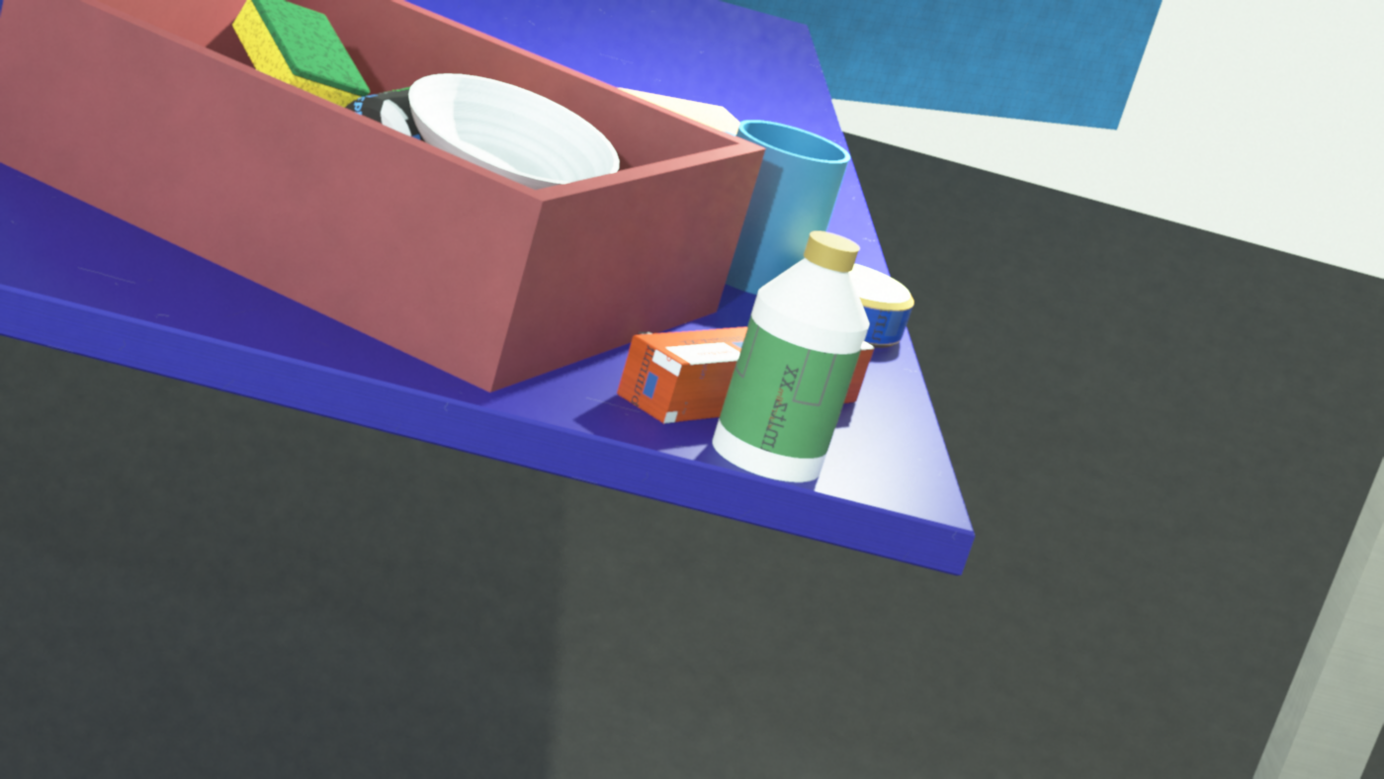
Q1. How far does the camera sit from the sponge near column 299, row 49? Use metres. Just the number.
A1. 1.61

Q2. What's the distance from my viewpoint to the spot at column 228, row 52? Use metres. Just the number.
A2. 1.78

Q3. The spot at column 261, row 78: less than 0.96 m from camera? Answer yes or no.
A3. No.

